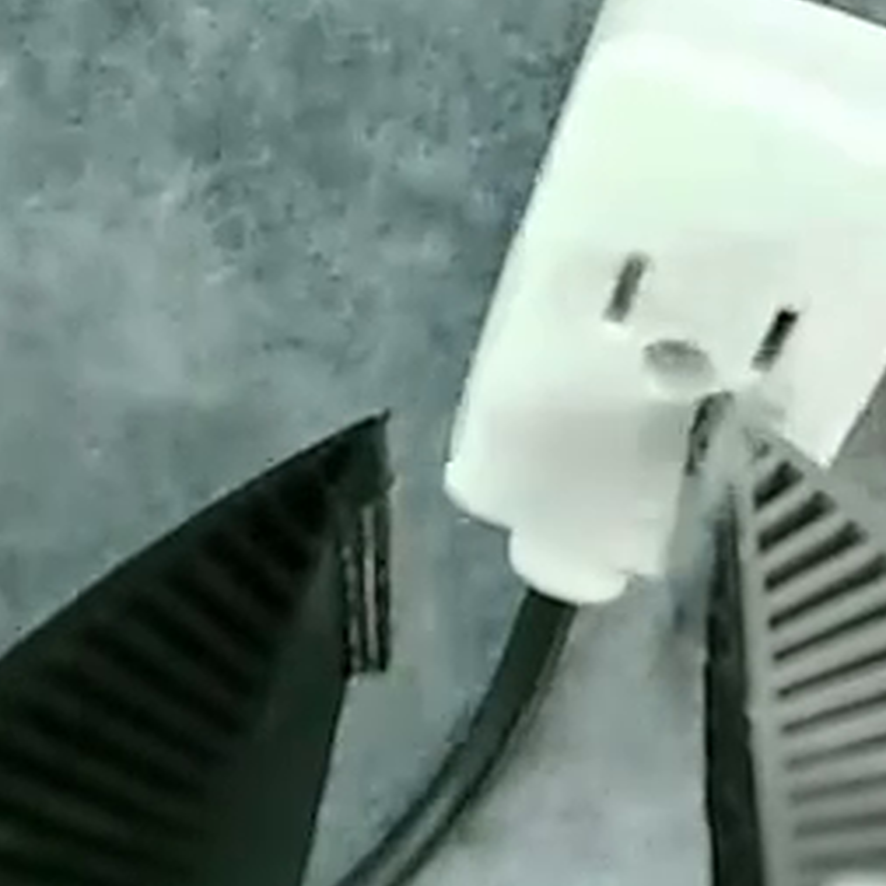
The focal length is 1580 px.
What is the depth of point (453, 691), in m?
0.161
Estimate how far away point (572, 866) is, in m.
0.169
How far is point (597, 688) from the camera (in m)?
0.160
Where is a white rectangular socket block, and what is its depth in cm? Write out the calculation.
Pixel: (761, 176)
Opposite edges: (515, 235), (879, 371)
Span in the image = √((879 − 515)² + (371 − 235)²) = 389 px
Real span ≈ 3.0 cm
Distance = focal length × real span / span in the image = 1580 × 3.0 / 389 = 12.2 cm
